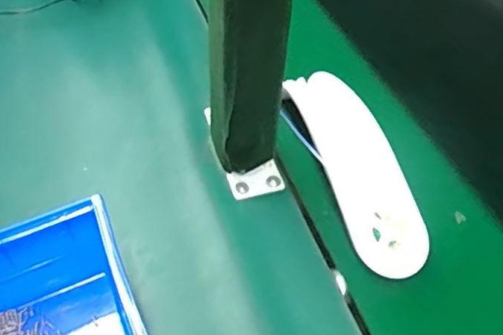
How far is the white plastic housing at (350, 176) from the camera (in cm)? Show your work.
Edges: (314, 72), (408, 278)
True span ~ 17.5 cm
Apparent span = sqrt((408 - 314)**2 + (278 - 72)**2) = 226 px
Focal length ~ 510 px
Depth = focal length * true span / apparent span = 510 * 17.5 / 226 = 39.5 cm
